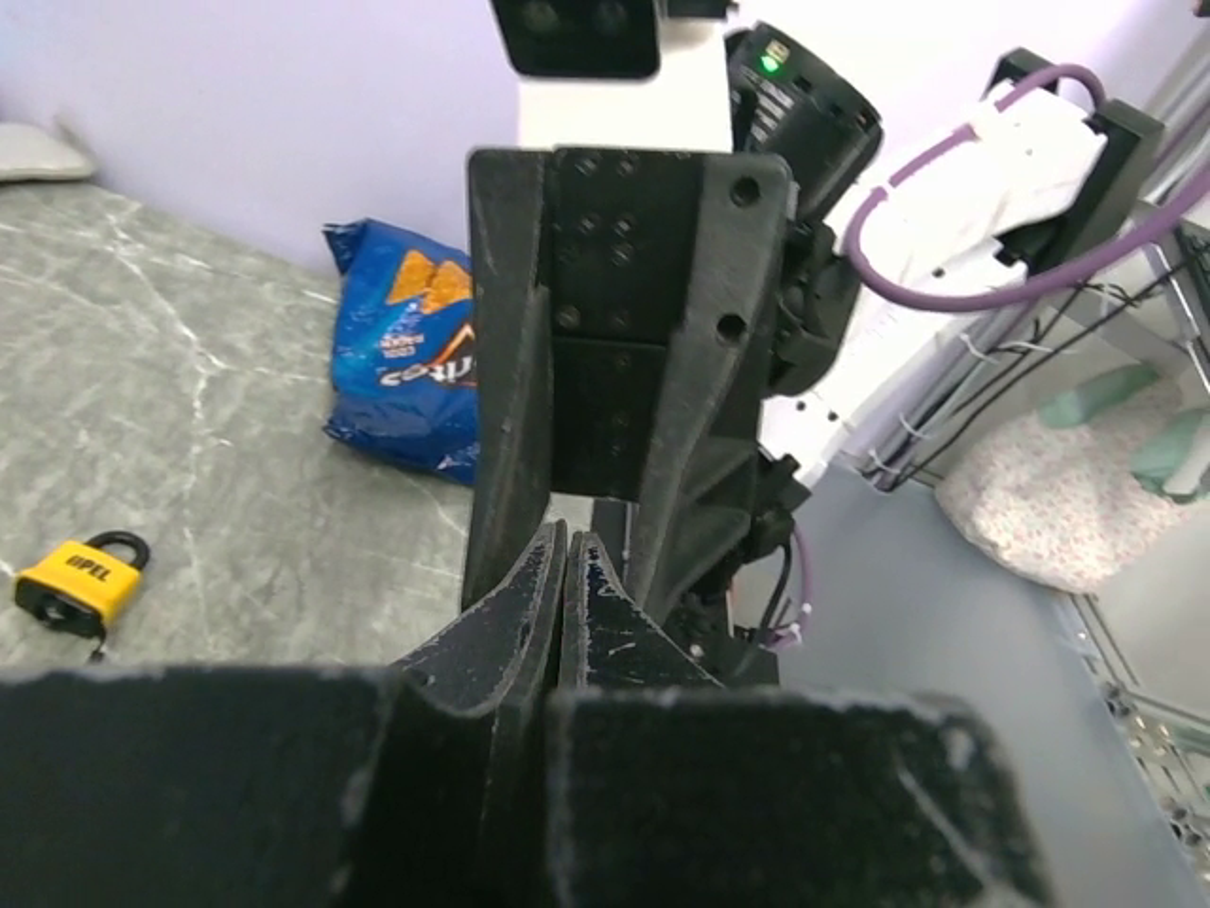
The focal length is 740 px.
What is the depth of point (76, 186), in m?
0.68
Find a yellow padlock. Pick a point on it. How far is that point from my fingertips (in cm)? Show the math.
Where the fingertips would meet: pixel (573, 547), depth ≈ 14.9 cm
Yellow padlock: pixel (76, 576), depth ≈ 38.8 cm
Forward = object depth − fingertip depth = 38.8 − 14.9 = 23.9 cm
Right of the fingertips ≈ -27.3 cm
Down from the fingertips ≈ 4.4 cm
Straight-line distance = √(forward² + right² + down²) = √(23.9² + (-27.3)² + 4.4²) = 36.5 cm
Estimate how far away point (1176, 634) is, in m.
0.87
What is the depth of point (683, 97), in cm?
19.4
